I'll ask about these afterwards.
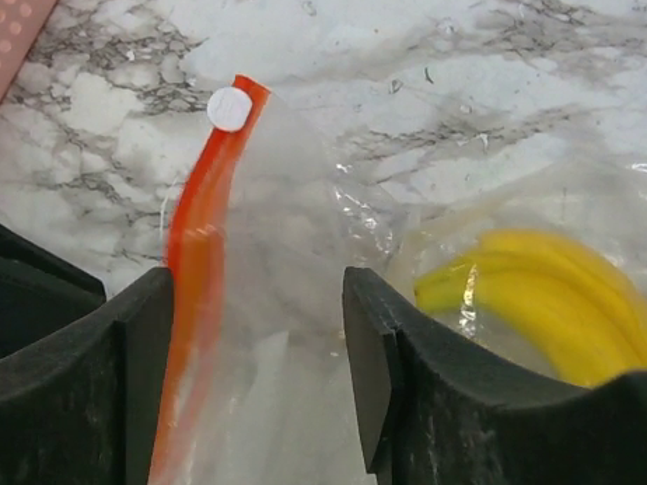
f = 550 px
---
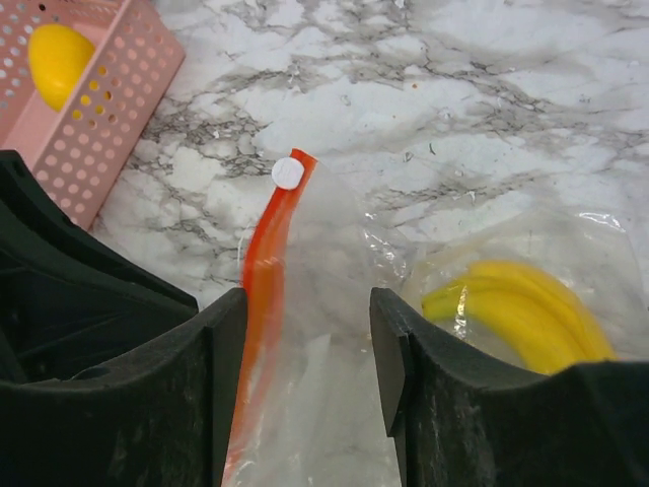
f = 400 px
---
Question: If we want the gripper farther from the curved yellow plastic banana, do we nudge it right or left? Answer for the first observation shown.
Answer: left

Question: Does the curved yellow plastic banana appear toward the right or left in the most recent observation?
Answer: right

